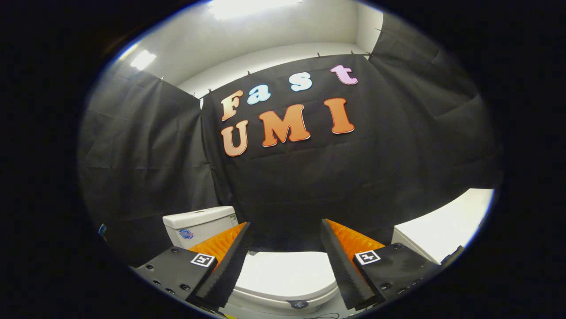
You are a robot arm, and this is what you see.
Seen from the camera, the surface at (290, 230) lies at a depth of 121 centimetres.
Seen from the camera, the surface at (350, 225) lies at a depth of 101 centimetres.
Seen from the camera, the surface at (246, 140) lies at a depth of 137 centimetres.
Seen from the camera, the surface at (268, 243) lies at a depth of 130 centimetres.
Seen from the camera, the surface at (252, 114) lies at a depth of 136 centimetres.
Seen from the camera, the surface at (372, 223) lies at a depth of 94 centimetres.
